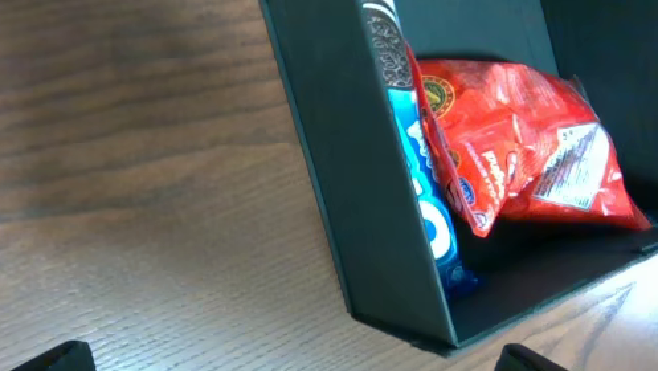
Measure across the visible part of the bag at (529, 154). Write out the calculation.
Physical size ≈ 8.9 cm
Endpoints: (525, 64), (533, 221)
Size in the image = sqrt((533 - 525)^2 + (221 - 64)^2) = 157 px
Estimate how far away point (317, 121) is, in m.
0.21
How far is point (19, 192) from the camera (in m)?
0.19
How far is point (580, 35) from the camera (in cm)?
26.8
